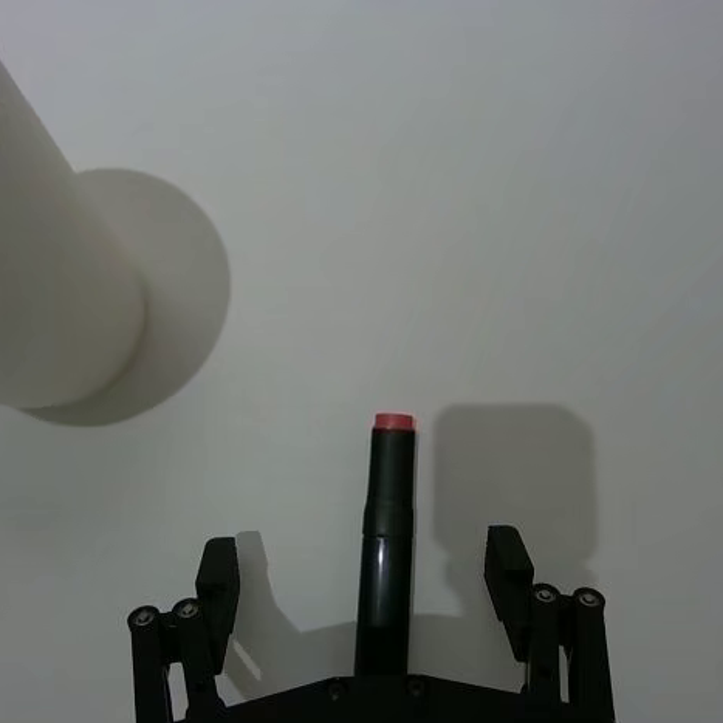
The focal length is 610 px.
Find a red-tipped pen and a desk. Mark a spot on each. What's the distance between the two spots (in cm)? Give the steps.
Red-tipped pen: pixel (383, 497), depth: about 18.0 cm
Desk: pixel (630, 231), depth: about 21.4 cm
Gap across the image: about 12.4 cm
Depth gap = 21.4 - 18.0 = 3.4 cm
Total distance = sqrt(gap across the image^2 + depth gap^2) = sqrt(12.4^2 + 3.4^2) = 12.9 cm
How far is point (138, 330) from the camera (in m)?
0.202
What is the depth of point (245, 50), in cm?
23.2
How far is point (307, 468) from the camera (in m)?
0.199
